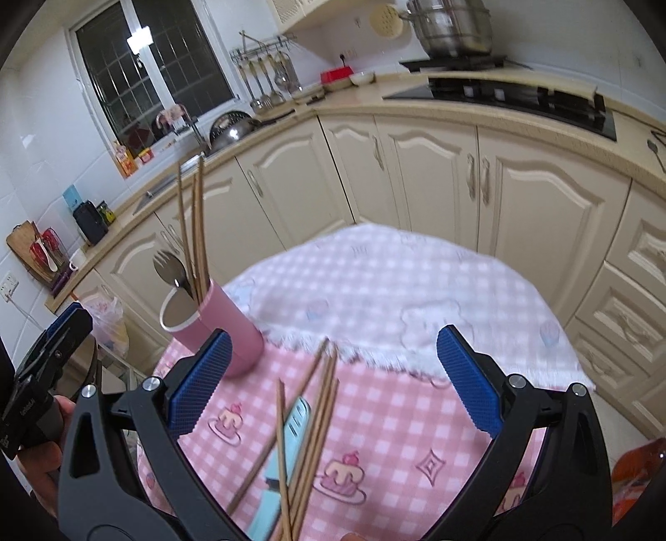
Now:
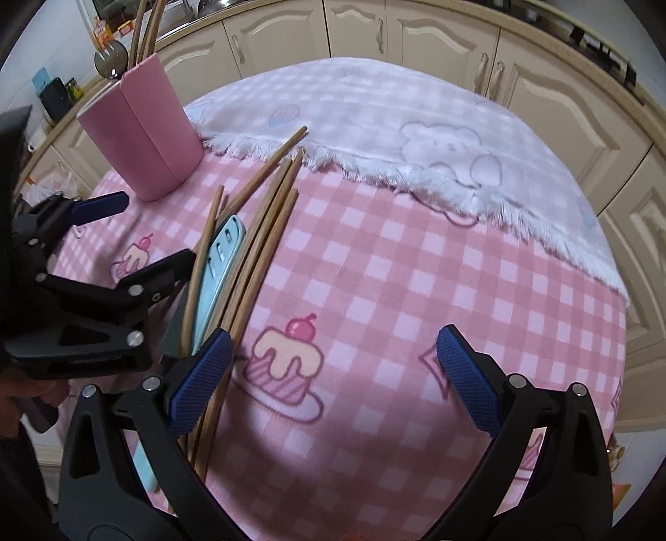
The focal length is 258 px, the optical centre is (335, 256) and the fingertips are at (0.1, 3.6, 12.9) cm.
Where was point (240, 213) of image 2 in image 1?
[304, 395]
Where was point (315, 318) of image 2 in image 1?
[357, 453]
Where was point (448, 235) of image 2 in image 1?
[432, 396]
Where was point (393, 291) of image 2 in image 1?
[399, 435]
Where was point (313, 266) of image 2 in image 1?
[354, 426]
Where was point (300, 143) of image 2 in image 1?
[333, 340]
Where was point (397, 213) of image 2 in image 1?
[400, 387]
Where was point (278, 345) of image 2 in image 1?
[339, 468]
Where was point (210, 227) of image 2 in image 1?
[281, 404]
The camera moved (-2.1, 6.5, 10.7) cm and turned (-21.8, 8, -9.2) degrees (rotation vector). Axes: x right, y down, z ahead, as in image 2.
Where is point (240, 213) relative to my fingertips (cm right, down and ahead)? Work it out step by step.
Match in image 1: (304, 395)
Lens distortion: too large to triangulate
Depth by eye: about 15.9 cm
Right of the camera: about -6.2 cm
Down from the camera: about -2.8 cm
Offset = (right, down, depth) - fingertips = (-6.2, -2.8, 15.9) - (0.1, 3.6, 12.9) = (-6.3, -6.4, 3.0) cm
Is that point where the fingertips would close? no
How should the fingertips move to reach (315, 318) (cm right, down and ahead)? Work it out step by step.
Match in image 1: (357, 453)
Lens distortion: large, but it mostly cancels out here
Without the rotation = (357, 453) rotated by (21.8, -8, 9.2) degrees = (301, 327)
Shift in x = 301 - 315 = -14 px
Pixels from centre = 301 - 335 = -34 px
Depth = (focal length * move right - pixels from centre * move ahead) / shift = (258 * (-2.1) - (-34) * 10.7) / (-14) = (-541.8 - (-363.8)) / (-14) = -178 / (-14) = 12.7 cm
Right of the camera = (x - centre x) * depth / focal length = (315 - 335) * 12.7 / 258 = -1.0 cm
Down from the camera = (y - centre y) * depth / focal length = (318 - 256) * 12.7 / 258 = 3.1 cm
Offset = (right, down, depth) - fingertips = (-1.0, 3.1, 12.7) - (0.1, 3.6, 12.9) = (-1.1, -0.5, -0.2) cm
Is that point where the fingertips would close? yes
